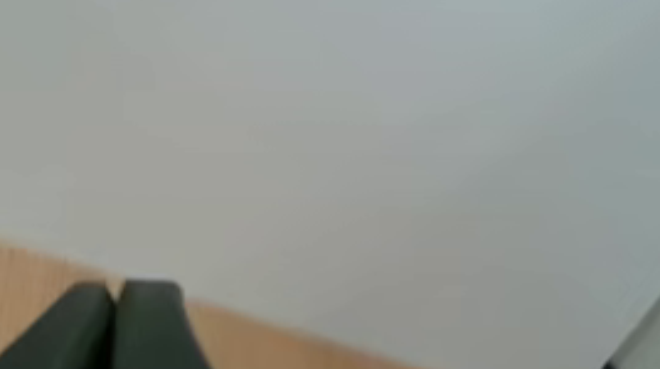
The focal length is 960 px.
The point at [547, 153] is 16.4 centimetres above the table.
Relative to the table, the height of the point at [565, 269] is 9.6 centimetres.
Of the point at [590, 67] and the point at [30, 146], the point at [30, 146] is lower.
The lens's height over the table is 34.9 centimetres.
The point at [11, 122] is 7.4 centimetres above the table.
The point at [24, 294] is 0.0 centimetres above the table.
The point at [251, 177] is 8.9 centimetres above the table.
